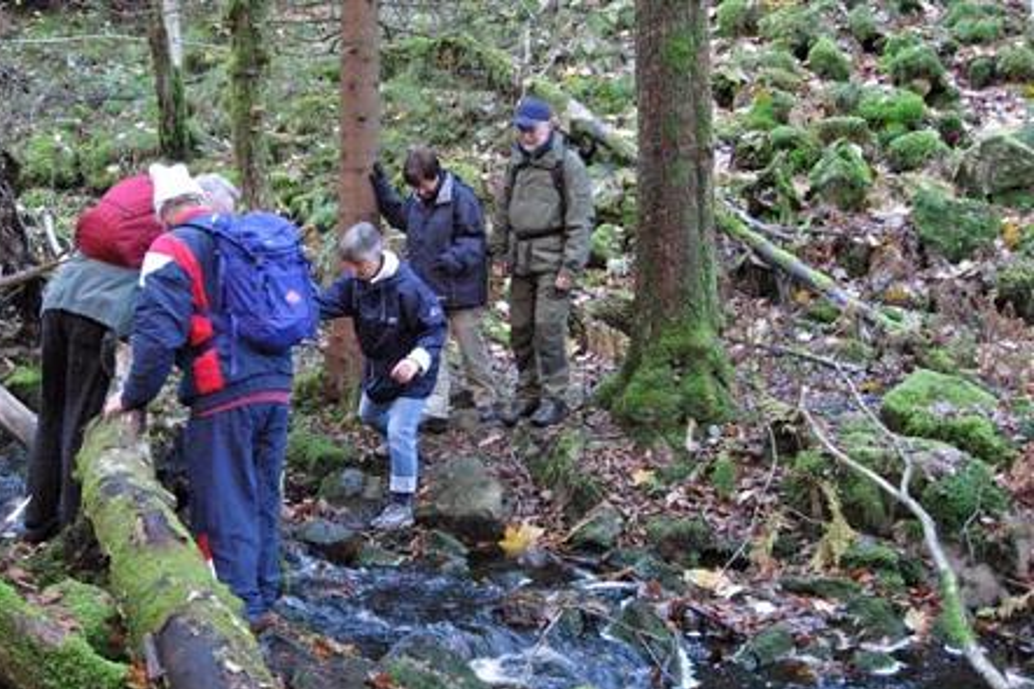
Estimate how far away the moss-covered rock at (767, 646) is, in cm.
673.4
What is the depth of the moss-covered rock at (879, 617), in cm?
697.7
